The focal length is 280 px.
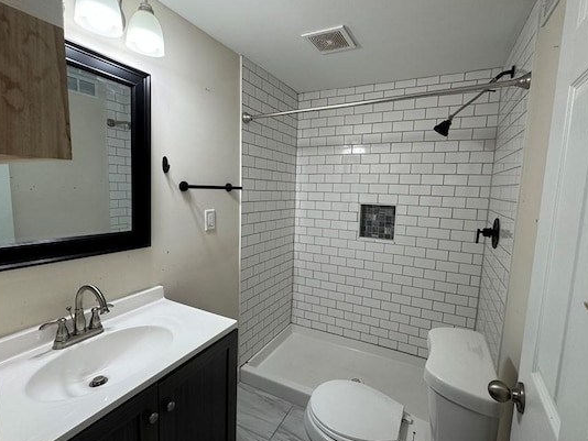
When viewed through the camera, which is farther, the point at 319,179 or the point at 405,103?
the point at 319,179

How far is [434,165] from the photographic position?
2096 millimetres

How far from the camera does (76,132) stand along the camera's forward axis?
112cm

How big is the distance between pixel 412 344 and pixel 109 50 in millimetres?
2677

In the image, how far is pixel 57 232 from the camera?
3.56ft

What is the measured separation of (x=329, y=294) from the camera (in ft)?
8.49

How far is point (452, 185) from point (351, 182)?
0.76 meters

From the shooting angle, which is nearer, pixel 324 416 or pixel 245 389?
pixel 324 416

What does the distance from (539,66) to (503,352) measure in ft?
4.02

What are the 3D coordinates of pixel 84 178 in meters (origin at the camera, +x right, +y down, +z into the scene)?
(-0.83, -0.17, 1.16)

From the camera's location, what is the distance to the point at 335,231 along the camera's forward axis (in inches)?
98.3

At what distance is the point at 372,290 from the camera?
7.89 ft

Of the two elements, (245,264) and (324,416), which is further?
(245,264)

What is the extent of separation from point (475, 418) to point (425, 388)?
1350mm

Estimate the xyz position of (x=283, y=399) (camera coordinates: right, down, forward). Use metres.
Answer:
(-0.07, 1.22, 1.95)

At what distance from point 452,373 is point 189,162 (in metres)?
1.54

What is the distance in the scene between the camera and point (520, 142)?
4.20 feet

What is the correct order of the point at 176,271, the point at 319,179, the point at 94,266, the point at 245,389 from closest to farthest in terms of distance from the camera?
the point at 94,266, the point at 176,271, the point at 245,389, the point at 319,179

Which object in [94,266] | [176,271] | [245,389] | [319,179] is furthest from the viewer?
[319,179]

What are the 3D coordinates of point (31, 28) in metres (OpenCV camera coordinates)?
(-0.47, -0.34, 0.52)

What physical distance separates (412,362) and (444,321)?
458mm

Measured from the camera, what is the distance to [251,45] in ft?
5.69

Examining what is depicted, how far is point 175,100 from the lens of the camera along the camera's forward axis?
1468 millimetres
